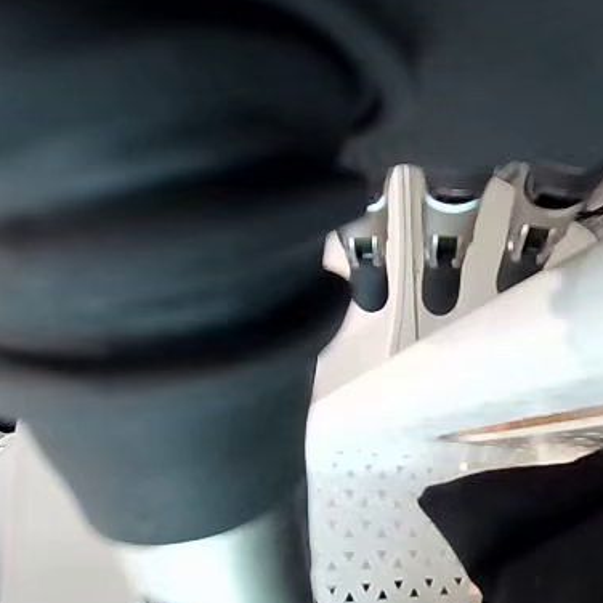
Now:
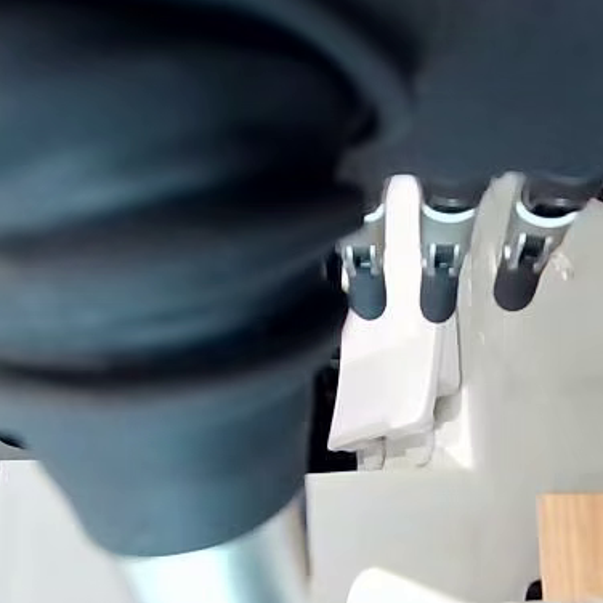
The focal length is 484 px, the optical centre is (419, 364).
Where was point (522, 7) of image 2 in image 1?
on the gripper
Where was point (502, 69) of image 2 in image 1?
on the gripper
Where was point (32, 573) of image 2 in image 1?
[45, 496]
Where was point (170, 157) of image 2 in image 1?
on the gripper
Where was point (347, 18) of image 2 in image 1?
on the gripper
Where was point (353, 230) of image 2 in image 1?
on the gripper
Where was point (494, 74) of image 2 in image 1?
on the gripper
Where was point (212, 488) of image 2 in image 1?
on the gripper
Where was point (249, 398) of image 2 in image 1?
on the gripper
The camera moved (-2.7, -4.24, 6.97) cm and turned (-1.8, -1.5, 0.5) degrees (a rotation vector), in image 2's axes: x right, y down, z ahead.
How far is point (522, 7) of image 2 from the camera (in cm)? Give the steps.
Match in image 1: it moves with the camera, so can't triangulate
Estimated depth ≈ 4.9 cm
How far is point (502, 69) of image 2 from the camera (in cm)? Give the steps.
Match in image 1: it moves with the camera, so can't triangulate
Estimated depth ≈ 5.6 cm
